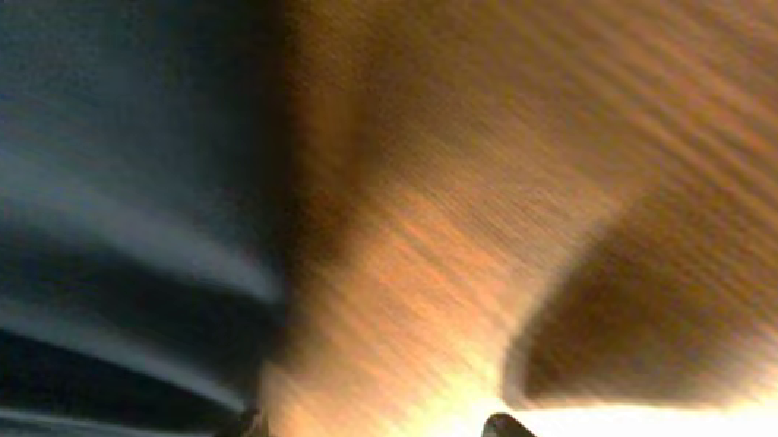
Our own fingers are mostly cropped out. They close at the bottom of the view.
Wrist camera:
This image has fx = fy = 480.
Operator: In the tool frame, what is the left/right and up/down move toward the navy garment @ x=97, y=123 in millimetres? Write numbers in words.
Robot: left by sixty-four millimetres / up by fifty-five millimetres
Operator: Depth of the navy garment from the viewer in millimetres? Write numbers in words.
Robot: one hundred nine millimetres
